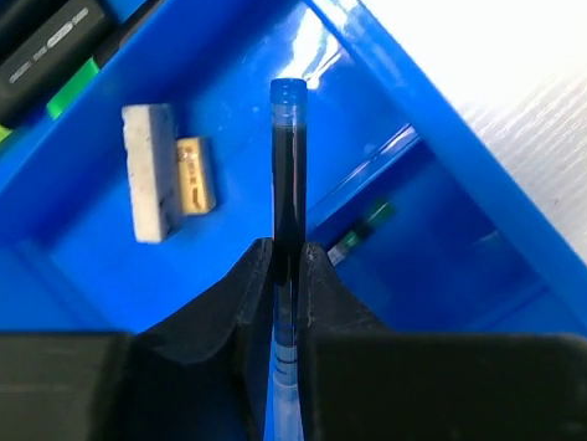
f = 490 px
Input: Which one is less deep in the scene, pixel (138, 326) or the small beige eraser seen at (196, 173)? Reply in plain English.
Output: Comparing pixel (138, 326) with the small beige eraser seen at (196, 173), the nearer to the camera is the small beige eraser seen at (196, 173).
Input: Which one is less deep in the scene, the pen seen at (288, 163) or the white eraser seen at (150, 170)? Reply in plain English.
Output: Comparing the pen seen at (288, 163) with the white eraser seen at (150, 170), the nearer to the camera is the pen.
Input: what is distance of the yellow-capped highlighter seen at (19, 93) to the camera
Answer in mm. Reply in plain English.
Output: From the viewpoint of this photo, the yellow-capped highlighter seen at (19, 93) is 213 millimetres away.
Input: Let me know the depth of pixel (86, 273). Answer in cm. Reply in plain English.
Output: Measured from the camera, pixel (86, 273) is 24.5 centimetres away.
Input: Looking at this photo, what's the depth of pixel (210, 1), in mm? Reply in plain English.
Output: Pixel (210, 1) has a depth from the camera of 170 millimetres.
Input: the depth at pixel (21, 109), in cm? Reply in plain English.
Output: The range from the camera to pixel (21, 109) is 21.8 centimetres.
